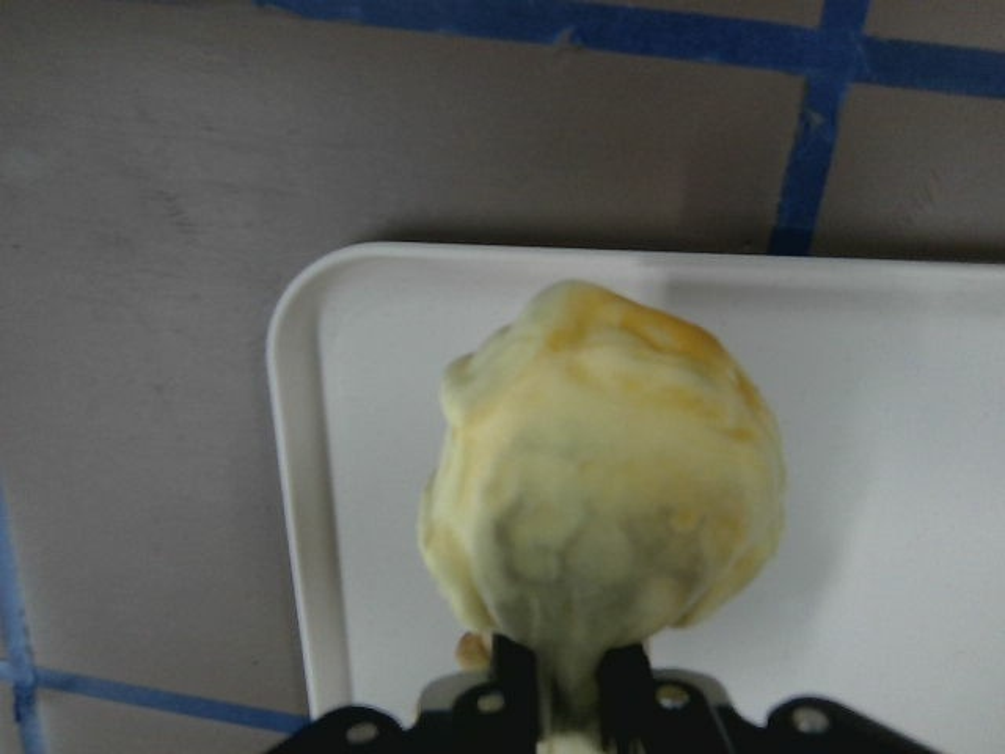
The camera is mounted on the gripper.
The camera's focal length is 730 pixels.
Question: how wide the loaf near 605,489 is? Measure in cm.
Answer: Roughly 7.6 centimetres

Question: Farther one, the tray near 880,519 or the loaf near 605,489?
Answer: The tray

